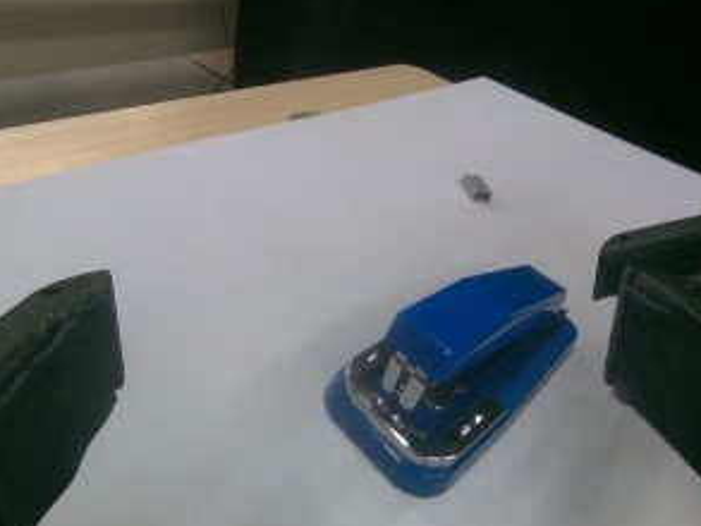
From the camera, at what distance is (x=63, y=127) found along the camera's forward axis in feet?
1.17

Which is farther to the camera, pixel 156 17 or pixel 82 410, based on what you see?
pixel 156 17

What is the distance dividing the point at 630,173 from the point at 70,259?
45.3 centimetres

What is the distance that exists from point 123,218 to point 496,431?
205mm

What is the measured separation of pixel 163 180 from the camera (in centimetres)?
29.9

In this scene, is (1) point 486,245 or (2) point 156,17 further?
(2) point 156,17

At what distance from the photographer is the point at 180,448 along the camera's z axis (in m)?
0.18

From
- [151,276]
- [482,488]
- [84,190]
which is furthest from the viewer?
[84,190]

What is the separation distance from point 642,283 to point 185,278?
199mm

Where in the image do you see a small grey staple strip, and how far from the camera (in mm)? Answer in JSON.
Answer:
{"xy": [474, 185], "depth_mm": 372}

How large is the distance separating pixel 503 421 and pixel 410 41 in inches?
39.45

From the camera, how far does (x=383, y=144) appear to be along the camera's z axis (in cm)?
40.6

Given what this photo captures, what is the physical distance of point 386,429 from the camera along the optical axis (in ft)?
0.61

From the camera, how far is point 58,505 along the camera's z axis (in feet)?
0.50

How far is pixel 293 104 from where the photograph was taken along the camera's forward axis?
0.48m

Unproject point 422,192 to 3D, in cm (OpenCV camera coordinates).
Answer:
(4.9, -4.9, 36.1)

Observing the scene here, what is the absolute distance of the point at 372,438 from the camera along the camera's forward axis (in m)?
0.19

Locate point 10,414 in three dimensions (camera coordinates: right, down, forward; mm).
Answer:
(-40, 18, 58)
